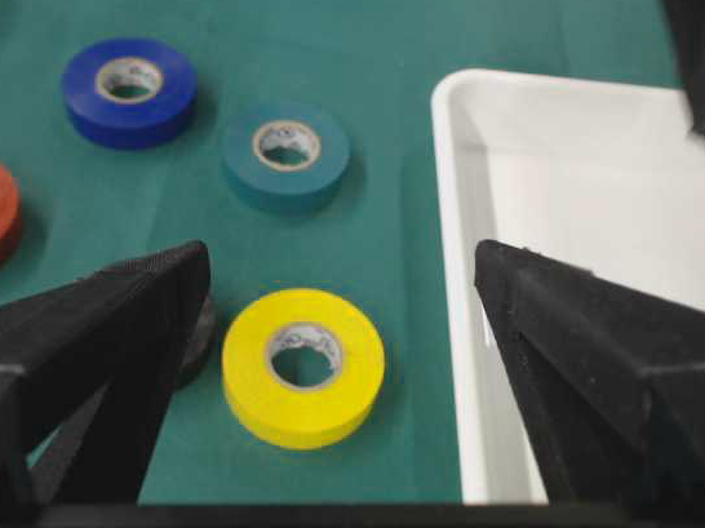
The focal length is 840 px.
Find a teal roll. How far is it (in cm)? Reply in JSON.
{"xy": [287, 152], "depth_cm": 47.9}
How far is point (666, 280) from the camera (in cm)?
46.5
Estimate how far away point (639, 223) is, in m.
0.490
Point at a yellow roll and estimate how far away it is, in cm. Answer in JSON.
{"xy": [292, 417], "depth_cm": 36.5}
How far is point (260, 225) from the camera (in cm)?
44.8
